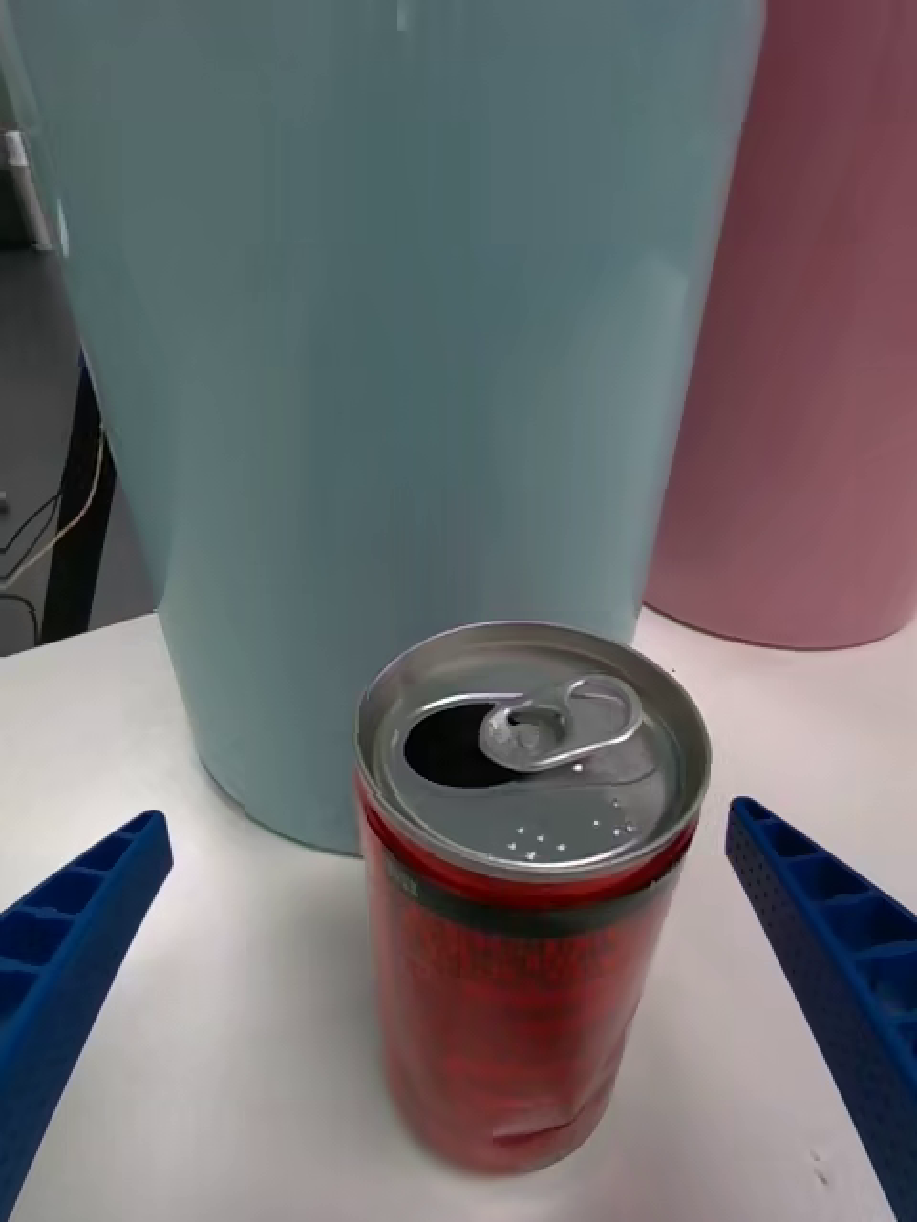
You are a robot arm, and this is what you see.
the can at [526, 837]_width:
4.4 cm
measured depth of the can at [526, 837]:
9.7 cm
